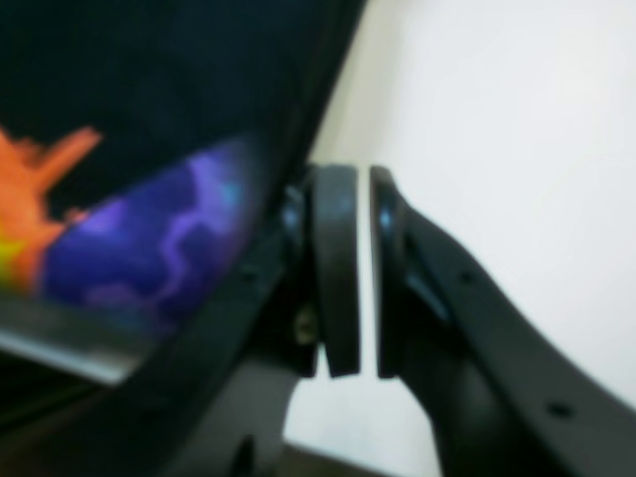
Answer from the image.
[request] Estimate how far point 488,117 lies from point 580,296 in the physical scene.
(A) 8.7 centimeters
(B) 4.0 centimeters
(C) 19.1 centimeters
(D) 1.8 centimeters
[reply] A
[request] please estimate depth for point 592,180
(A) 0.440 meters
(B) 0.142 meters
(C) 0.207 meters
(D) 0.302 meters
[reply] C
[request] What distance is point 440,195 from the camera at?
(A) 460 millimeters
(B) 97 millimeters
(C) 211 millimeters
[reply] C
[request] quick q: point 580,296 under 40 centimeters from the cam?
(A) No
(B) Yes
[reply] B
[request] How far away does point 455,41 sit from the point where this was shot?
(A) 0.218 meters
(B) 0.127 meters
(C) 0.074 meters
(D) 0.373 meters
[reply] A
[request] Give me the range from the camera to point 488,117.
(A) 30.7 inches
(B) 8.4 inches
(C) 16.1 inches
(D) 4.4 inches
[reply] B
